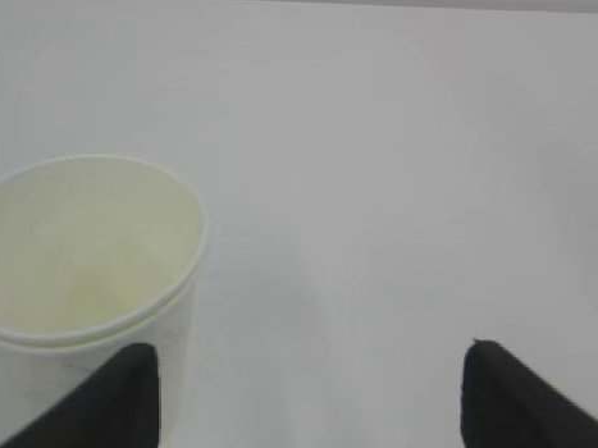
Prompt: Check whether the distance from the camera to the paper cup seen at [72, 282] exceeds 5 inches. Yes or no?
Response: Yes.

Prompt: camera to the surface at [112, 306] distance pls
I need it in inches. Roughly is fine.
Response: 10 inches.

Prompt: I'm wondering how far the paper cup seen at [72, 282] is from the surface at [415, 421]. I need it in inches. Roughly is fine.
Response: 5 inches.

